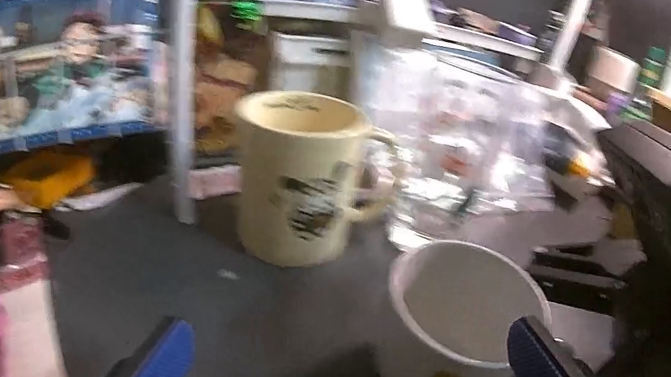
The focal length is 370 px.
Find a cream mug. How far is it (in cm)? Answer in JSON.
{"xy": [300, 142], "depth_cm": 19.5}
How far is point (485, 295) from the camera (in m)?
0.190
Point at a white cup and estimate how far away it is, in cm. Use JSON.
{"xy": [456, 293], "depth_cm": 19.8}
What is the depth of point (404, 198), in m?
0.267
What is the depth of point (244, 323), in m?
0.200
